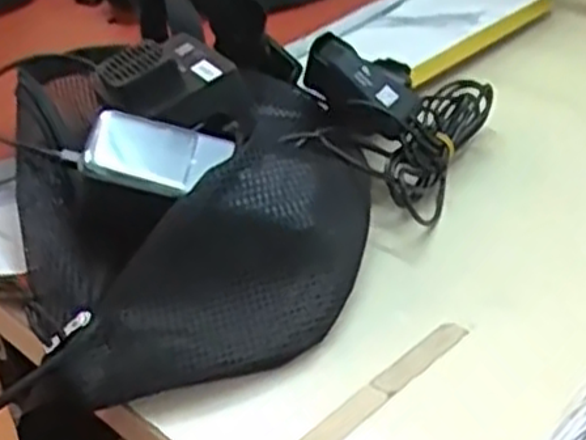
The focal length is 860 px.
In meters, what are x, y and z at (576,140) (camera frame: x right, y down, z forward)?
(0.197, -0.055, 0.609)

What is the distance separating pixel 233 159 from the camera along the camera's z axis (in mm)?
437

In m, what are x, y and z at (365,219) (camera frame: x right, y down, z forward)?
(0.041, 0.000, 0.484)

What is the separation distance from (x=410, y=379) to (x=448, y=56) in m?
0.296

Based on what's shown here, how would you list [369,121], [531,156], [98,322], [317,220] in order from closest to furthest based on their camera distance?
[98,322] → [317,220] → [369,121] → [531,156]

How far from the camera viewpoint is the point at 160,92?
18.92 inches

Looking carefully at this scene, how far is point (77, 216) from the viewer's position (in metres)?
0.448

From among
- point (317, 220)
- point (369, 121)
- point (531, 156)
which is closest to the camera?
point (317, 220)

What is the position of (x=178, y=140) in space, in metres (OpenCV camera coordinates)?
(-0.060, -0.041, 0.448)

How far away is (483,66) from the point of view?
0.644m

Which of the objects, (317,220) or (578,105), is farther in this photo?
(578,105)

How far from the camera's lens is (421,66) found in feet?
1.992

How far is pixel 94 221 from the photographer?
0.439m

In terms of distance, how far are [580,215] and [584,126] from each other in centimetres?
8.2

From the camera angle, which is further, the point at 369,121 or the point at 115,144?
the point at 369,121

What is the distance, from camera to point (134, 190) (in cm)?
42.6

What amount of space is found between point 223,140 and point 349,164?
0.241ft

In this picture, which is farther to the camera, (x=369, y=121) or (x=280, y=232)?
(x=369, y=121)

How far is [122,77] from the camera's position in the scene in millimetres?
470

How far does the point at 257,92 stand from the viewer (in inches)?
21.78

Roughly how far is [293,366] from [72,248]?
5.16 inches

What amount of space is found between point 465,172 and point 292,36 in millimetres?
162

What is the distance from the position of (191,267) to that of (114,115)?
0.091 m
